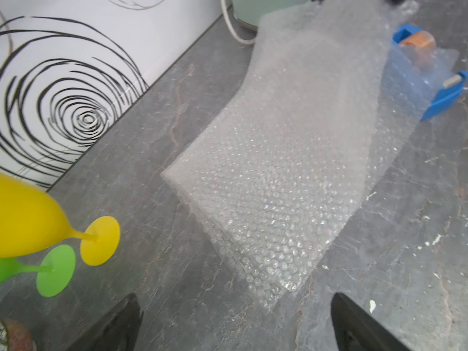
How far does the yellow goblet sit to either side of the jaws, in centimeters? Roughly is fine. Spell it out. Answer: twenty-two centimetres left
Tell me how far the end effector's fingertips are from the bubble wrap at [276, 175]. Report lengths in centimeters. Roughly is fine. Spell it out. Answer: twenty-two centimetres
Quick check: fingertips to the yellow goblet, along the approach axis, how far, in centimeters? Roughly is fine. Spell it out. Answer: nine centimetres
